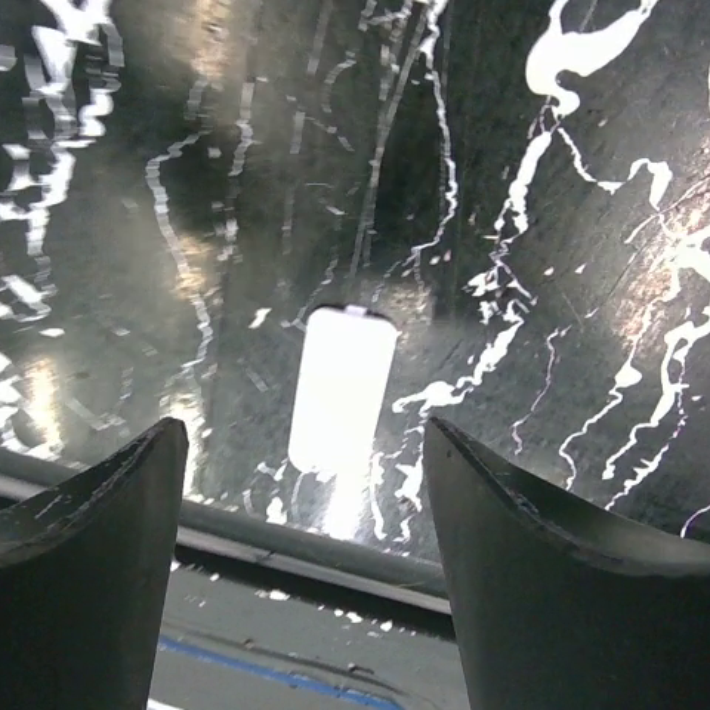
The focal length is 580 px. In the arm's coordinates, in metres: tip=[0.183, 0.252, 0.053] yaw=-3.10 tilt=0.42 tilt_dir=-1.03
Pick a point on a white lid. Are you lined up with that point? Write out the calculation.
White lid: pixel (340, 391)
Going straight down, the gripper lands at: (337, 355)
Gap right in the picture ≈ 0.001 m
Gap up in the picture ≈ -0.014 m
Picture right, in the arm's axes = (cos(yaw), sin(yaw)) = (cos(-3.10), sin(-3.10)) = (-0.999, -0.042)
Picture up, in the arm's axes = (-sin(yaw), cos(yaw)) = (0.042, -0.999)
Move = gap right × picture right + gap up × picture up = 0.001 × (-0.999, -0.042) + (-0.014) × (0.042, -0.999) = (-0.002, 0.014) m
Target = tip + move = (0.183, 0.252) + (-0.002, 0.014) = (0.181, 0.266) m
Length of the move = √((-0.002)² + 0.014²) = 0.014 m
Lined up (within 0.02 m)? 0.014 < 0.02, so yes
